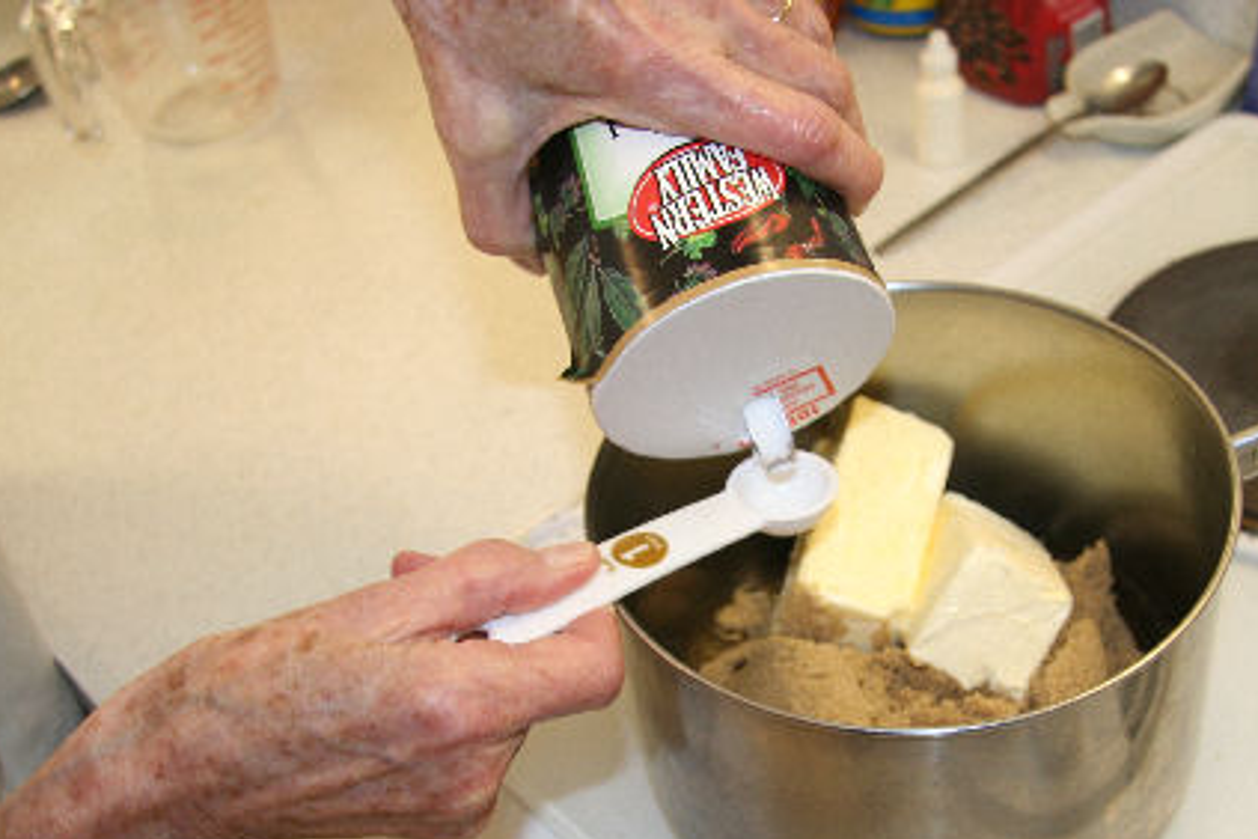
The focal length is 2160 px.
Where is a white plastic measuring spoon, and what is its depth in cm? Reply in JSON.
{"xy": [697, 528], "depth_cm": 60.5}
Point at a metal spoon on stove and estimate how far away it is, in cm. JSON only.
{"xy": [1098, 102], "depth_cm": 91.2}
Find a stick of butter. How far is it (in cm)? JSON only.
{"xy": [872, 525], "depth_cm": 65.5}
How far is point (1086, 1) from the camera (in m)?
0.923
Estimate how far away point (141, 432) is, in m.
0.841
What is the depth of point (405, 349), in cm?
86.9
